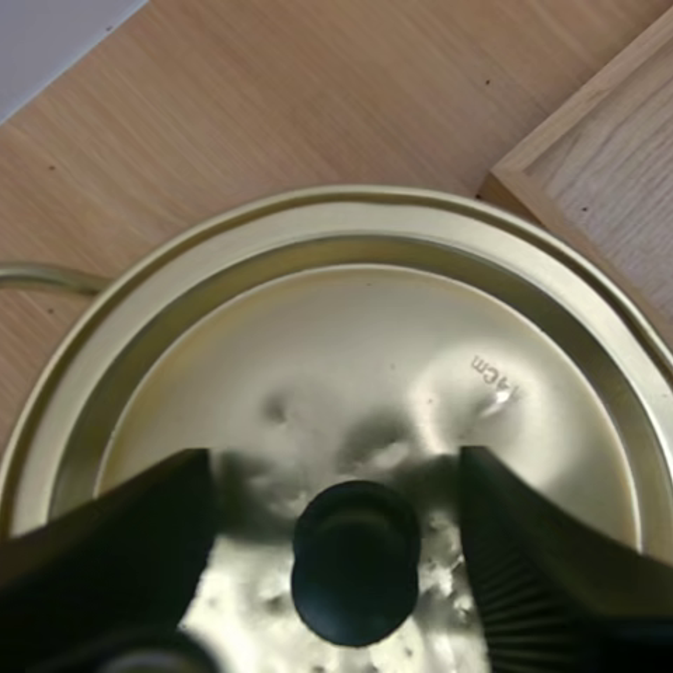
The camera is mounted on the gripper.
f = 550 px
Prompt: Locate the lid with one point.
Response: <398, 351>

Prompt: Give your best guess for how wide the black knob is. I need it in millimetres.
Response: 24 millimeters

